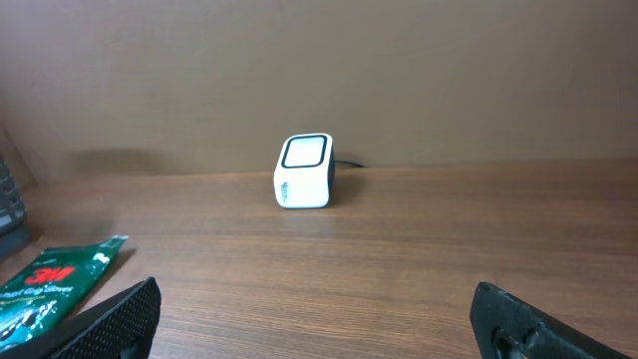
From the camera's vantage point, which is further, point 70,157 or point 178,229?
point 70,157

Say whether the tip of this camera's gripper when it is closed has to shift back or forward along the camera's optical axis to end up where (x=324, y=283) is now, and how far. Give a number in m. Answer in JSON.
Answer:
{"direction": "forward", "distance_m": 0.273}

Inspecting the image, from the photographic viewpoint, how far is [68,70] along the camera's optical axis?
2.357ft

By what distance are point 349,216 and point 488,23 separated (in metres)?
0.364

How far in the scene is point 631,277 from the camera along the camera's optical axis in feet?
1.024

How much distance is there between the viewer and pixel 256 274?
40.0cm

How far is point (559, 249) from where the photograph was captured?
359 mm

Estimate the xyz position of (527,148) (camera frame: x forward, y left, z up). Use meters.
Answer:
(0.556, -0.367, 0.053)

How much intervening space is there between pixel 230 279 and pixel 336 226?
16.3cm

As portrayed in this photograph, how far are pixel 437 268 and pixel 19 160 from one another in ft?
3.586

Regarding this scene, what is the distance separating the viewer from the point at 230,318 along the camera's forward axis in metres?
0.342

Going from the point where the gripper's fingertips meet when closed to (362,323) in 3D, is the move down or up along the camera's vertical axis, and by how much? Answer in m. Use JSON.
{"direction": "down", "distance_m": 0.105}

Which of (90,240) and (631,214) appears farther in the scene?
(90,240)

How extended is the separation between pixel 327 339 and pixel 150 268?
0.923 feet

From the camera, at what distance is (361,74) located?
57.0 cm

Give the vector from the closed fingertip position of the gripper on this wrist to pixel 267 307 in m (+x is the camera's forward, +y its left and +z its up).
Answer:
(0.254, 0.052, -0.105)

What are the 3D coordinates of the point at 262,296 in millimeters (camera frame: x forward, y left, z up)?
(364, 60, -133)

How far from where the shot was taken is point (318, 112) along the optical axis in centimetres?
62.0

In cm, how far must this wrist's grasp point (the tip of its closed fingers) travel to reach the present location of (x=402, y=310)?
25.8

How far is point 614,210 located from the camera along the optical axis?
1.333 feet

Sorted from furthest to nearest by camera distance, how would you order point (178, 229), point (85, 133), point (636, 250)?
point (85, 133) → point (178, 229) → point (636, 250)

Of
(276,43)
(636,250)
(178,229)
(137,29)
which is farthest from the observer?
(137,29)

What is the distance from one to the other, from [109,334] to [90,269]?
0.457m

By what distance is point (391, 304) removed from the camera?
32.7 cm

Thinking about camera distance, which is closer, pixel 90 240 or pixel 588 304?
pixel 588 304

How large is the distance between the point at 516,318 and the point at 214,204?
0.573m

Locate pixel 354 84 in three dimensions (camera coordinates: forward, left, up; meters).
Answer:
(0.581, -0.069, 0.169)
